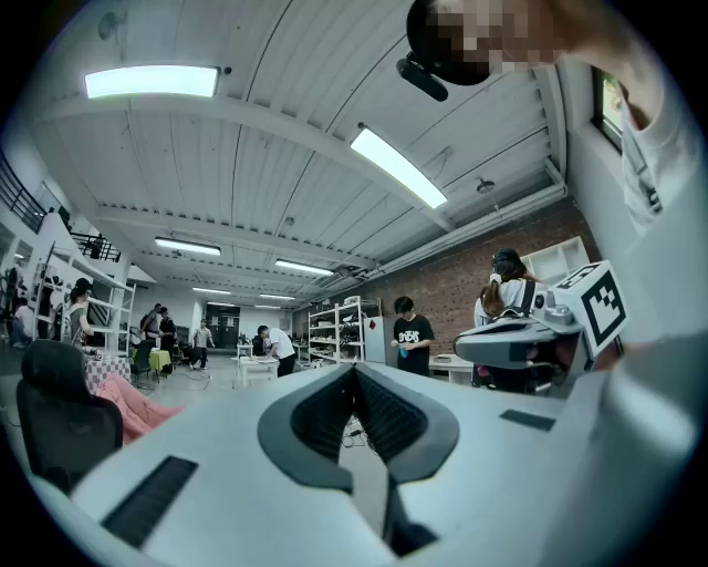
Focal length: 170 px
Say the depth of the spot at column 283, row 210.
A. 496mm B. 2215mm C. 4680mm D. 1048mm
B
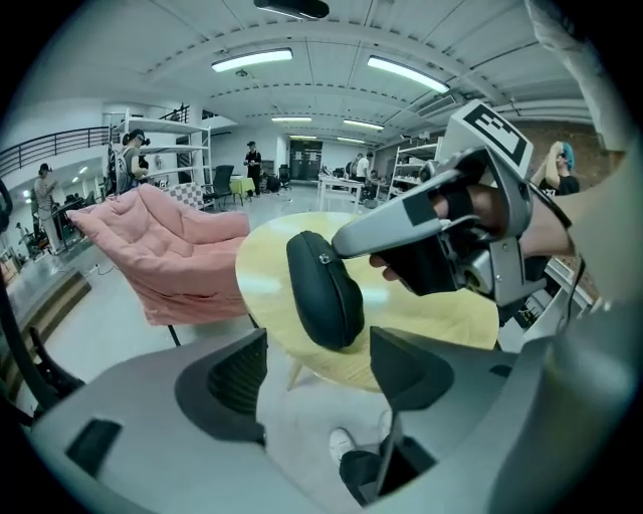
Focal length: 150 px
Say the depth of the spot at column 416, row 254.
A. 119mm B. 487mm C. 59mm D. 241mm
A
